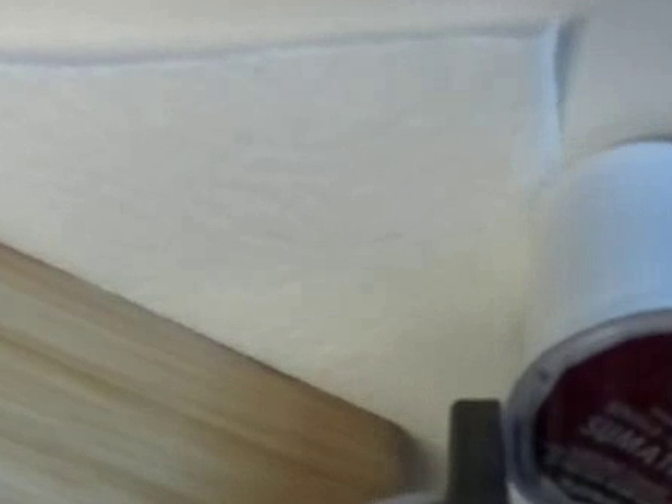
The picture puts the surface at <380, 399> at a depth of 8.9in.
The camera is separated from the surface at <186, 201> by 7.6in.
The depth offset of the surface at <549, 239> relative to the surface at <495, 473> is 1.2in.
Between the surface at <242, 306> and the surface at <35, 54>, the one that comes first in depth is the surface at <35, 54>.
